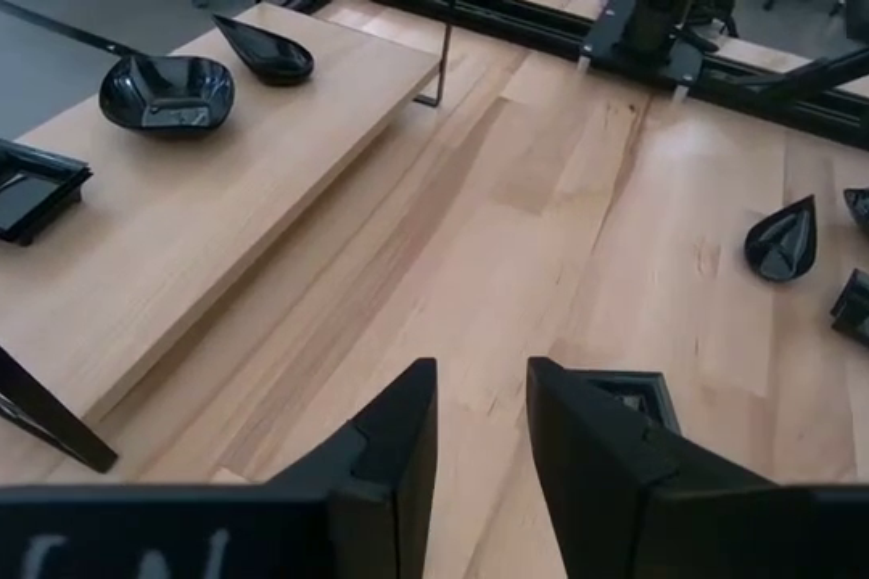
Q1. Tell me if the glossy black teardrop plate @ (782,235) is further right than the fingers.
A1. yes

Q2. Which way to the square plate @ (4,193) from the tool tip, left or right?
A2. left

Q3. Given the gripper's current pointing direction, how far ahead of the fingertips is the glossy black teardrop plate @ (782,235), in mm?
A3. 299 mm

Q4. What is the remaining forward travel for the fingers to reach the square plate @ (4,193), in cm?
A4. 20.0 cm

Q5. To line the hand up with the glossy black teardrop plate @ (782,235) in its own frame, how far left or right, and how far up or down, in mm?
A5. 258 mm right / 39 mm down

